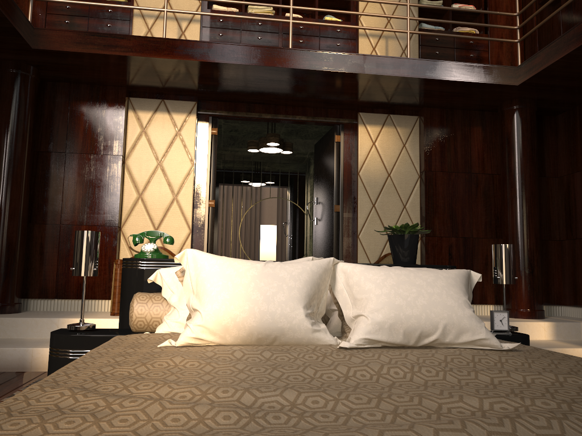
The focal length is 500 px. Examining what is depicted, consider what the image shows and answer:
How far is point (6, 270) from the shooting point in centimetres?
374

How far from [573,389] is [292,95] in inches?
151

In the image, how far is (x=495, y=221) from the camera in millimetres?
4708

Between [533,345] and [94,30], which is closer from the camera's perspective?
[533,345]

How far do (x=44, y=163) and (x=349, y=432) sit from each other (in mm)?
4213

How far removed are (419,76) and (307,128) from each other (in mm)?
1947

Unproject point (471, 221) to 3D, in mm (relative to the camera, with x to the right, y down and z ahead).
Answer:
(1672, 29, 4671)

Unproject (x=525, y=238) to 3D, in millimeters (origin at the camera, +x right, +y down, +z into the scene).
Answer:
(2013, 173, 4328)

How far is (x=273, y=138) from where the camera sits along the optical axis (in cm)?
521

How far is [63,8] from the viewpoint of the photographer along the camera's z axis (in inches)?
178

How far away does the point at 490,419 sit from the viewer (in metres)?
0.71

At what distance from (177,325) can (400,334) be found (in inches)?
31.2

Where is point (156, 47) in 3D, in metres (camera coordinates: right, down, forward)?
(-1.01, -1.28, 3.79)

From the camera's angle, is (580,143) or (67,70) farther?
(580,143)

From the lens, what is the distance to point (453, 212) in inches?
183

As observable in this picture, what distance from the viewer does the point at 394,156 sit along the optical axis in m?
4.73

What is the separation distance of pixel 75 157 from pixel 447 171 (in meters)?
3.30

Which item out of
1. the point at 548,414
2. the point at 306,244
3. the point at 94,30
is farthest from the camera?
the point at 306,244

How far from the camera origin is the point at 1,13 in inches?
125

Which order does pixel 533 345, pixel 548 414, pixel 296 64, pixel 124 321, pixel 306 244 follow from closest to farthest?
1. pixel 548 414
2. pixel 124 321
3. pixel 533 345
4. pixel 296 64
5. pixel 306 244

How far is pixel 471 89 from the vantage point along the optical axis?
429cm

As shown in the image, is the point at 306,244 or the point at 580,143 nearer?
the point at 580,143

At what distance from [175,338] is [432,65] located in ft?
10.8
